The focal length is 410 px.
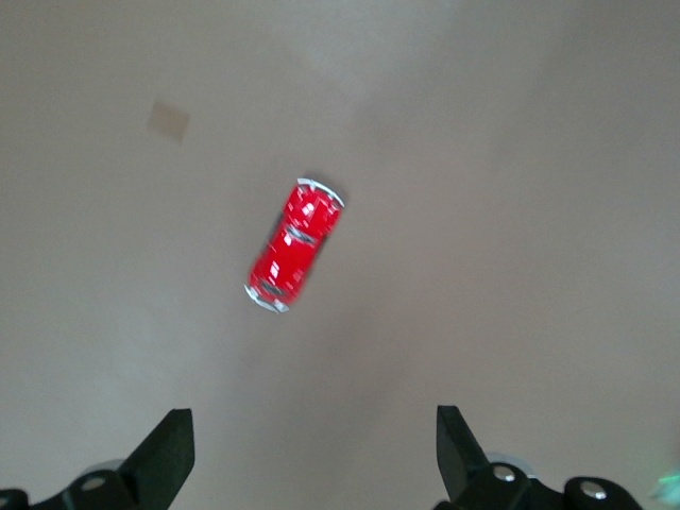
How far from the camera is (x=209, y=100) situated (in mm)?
331

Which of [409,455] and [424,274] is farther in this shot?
[409,455]

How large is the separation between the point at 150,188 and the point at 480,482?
0.332 metres

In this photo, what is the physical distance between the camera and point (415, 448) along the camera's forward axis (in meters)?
0.427

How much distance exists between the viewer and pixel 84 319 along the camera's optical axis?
36.5 centimetres

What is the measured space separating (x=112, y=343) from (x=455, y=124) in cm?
36.2

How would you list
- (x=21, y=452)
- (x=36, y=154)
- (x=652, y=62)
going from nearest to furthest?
1. (x=36, y=154)
2. (x=652, y=62)
3. (x=21, y=452)

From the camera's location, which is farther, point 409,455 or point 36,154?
point 409,455

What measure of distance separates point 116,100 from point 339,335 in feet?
0.897

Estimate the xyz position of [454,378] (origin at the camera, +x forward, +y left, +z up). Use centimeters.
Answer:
(41.0, -11.1, -11.9)

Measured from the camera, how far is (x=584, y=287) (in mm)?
398

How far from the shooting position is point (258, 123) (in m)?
0.338

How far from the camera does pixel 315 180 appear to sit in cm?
35.3

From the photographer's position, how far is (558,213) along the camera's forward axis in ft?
1.238

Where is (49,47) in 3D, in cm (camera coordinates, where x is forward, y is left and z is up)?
(31.2, 22.4, 16.2)

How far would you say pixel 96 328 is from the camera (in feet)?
1.209

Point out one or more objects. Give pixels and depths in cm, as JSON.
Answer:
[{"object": "toy", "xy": [295, 245], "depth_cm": 34.3}]

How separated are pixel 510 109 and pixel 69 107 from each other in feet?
1.186
